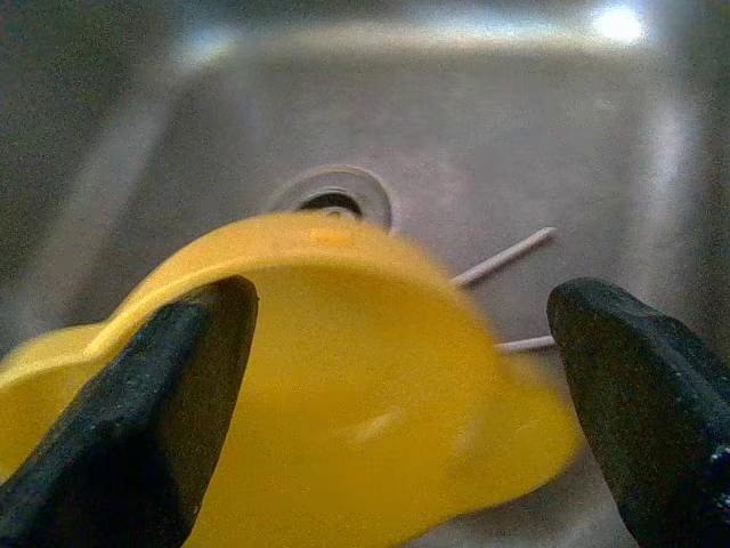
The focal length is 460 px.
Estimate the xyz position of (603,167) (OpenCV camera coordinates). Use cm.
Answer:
(12.3, -5.2, 23.4)

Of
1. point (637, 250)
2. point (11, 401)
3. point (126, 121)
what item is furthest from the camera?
point (126, 121)

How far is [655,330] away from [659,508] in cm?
2.5

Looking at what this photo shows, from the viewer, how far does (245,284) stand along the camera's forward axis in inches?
3.59

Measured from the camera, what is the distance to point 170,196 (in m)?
0.323

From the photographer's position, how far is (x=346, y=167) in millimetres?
287

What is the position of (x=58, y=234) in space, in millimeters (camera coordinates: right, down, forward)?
(-211, -24, 313)

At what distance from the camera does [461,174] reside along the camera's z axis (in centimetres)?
26.0

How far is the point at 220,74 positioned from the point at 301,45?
0.070 m

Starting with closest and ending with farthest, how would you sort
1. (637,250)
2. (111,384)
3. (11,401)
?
(111,384) → (11,401) → (637,250)

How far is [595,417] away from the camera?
81 millimetres

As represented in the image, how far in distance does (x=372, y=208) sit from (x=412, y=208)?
2.4 centimetres

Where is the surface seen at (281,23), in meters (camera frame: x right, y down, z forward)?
(-0.057, -0.168, 0.311)

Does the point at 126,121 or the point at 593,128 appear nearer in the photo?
the point at 593,128

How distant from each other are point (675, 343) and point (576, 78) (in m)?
0.230

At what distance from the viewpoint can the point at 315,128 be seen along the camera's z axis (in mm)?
304

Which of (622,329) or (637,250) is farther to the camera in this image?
(637,250)

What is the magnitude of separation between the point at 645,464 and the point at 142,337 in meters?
0.078

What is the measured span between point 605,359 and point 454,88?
0.237 metres

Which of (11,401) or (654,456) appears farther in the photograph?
(11,401)

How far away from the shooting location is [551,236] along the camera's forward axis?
23.1 cm

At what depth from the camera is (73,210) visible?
1.044 feet

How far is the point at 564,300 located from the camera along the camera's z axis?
93 mm
